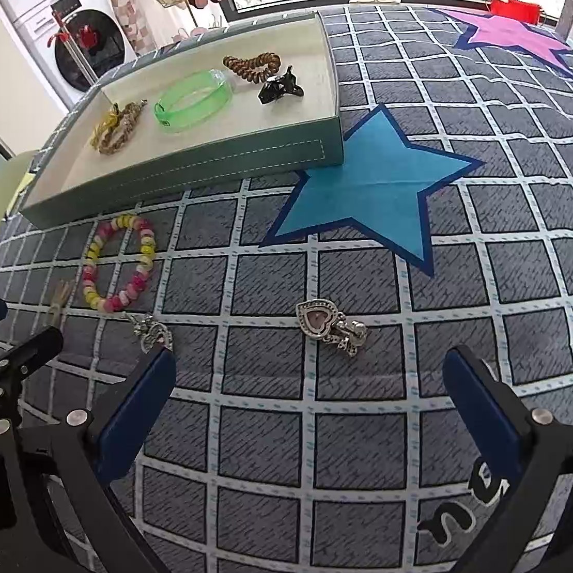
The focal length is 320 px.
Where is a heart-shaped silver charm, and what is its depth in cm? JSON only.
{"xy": [328, 324], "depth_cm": 13.7}
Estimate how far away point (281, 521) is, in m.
0.10
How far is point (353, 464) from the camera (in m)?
0.11
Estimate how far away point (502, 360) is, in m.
0.11
